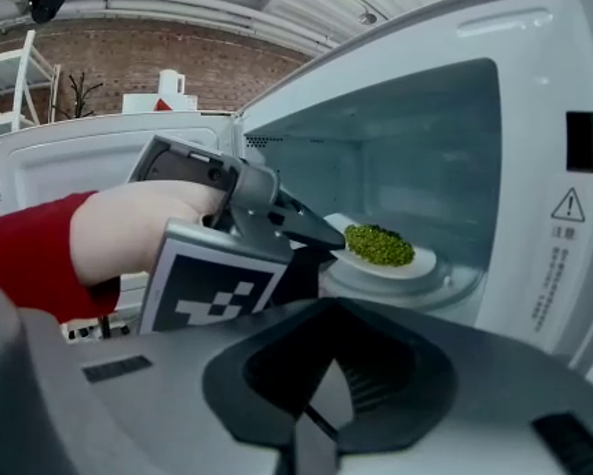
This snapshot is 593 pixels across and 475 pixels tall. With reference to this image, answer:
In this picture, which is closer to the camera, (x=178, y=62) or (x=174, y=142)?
(x=174, y=142)

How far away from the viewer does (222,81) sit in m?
1.686

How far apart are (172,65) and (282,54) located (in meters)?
1.248

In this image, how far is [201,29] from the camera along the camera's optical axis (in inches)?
54.01

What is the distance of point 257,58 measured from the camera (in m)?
1.760

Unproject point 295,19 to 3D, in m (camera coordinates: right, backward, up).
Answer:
(-0.137, -1.638, 2.497)

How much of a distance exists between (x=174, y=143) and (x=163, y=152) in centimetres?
1.1

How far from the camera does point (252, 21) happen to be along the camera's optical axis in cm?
135.3

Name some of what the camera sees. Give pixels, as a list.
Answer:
- white plate [409,270]
- warning label [564,209]
- glass turntable [453,289]

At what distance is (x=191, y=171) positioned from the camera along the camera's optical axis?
134 mm

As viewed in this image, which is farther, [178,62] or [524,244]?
[178,62]

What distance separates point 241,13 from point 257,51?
21.22 inches

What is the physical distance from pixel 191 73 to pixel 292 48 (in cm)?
124.1

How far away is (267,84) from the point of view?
192.6 centimetres

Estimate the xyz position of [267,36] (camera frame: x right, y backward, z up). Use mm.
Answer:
(-413, -1613, 2105)

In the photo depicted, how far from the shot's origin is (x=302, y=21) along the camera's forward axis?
5.431 feet

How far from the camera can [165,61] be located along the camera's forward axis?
1359 mm
